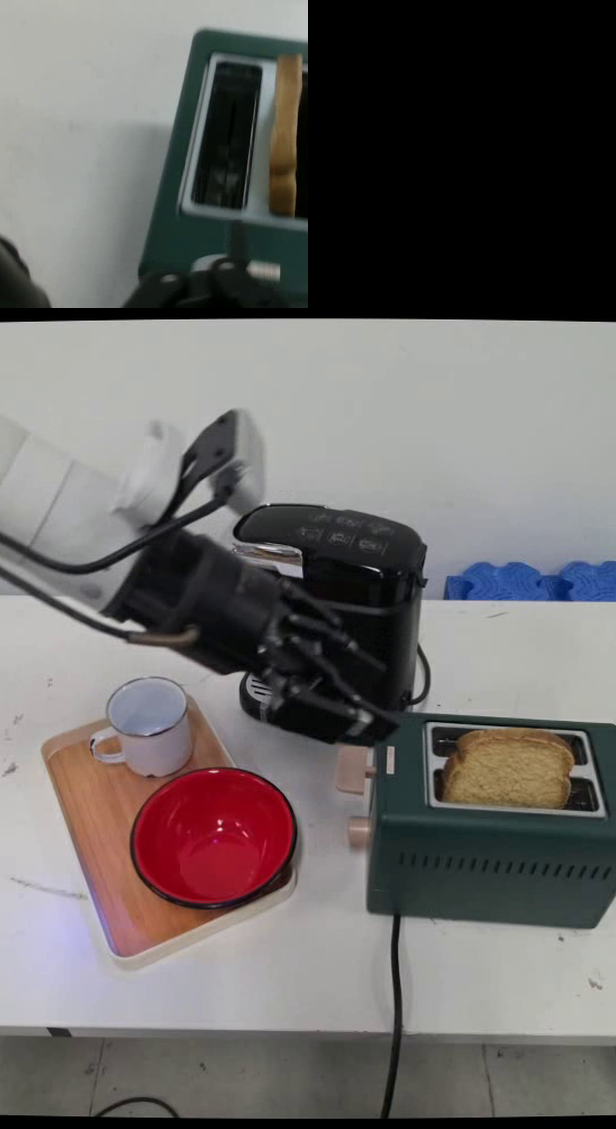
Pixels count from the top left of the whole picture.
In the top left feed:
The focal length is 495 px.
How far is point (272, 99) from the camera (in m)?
0.34
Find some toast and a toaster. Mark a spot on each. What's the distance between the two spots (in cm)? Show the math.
Toast: at (287, 134), depth ≈ 27.0 cm
Toaster: at (263, 151), depth ≈ 31.9 cm
Difference in the image plane ≈ 1.1 cm
Depth difference = 31.9 − 27.0 = 4.9 cm
Straight-line distance = √(difference in the image plane² + depth difference²) = √(1.1² + 4.9²) = 5.0 cm
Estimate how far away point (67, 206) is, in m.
0.46
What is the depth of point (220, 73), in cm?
36.7
